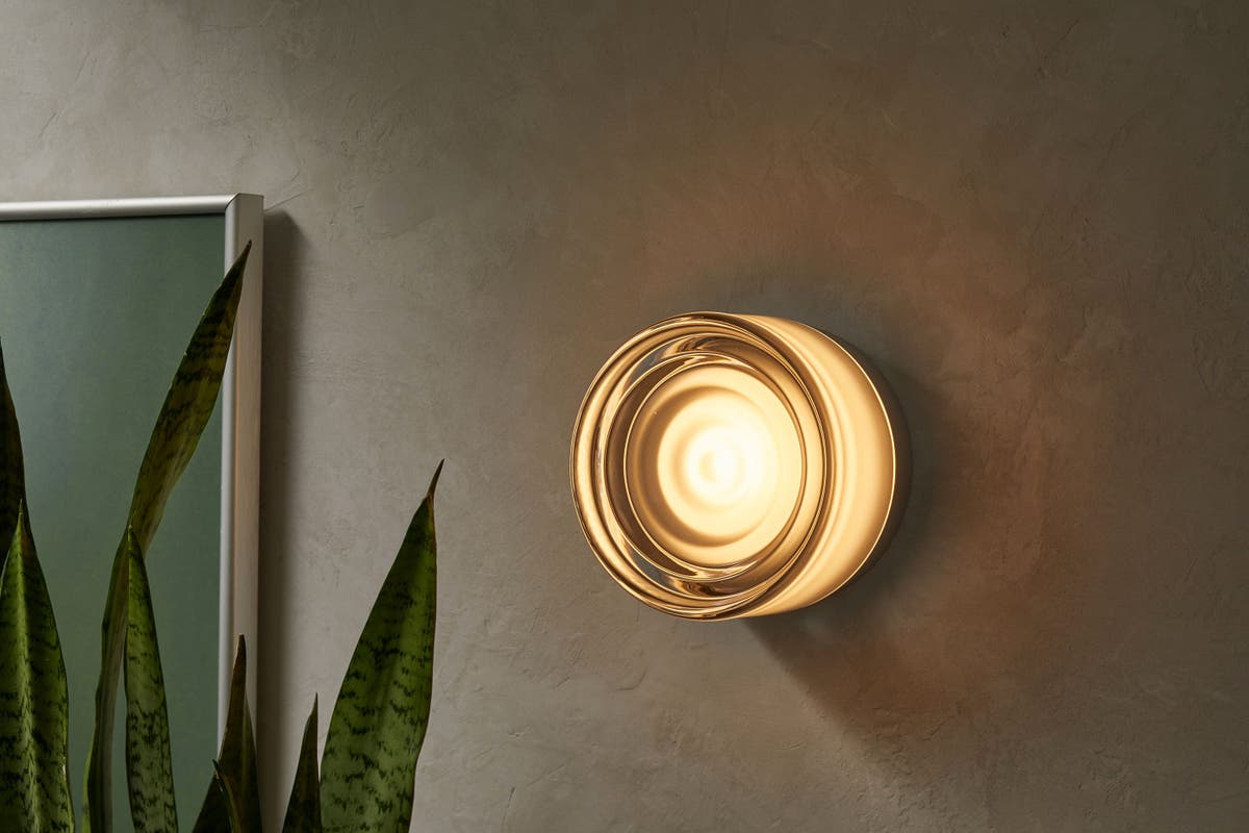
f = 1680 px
### In terms of depth, which comes first from the camera: the pointed plant leaf seen at (186, 405) or the spot at pixel (562, 355)?
The pointed plant leaf seen at (186, 405).

### Find the distance between the spot at pixel (702, 150) and the camera.
88.1 cm.

### Along the viewing direction, how far away is the spot at pixel (703, 702)?
86.7 cm.

### How far is the spot at pixel (1144, 184) from where the picture was taken?
78.4 cm.

### Could you tell me how far apart the pointed plant leaf seen at (186, 405) and the spot at pixel (703, 702) really are?
30.0 cm.

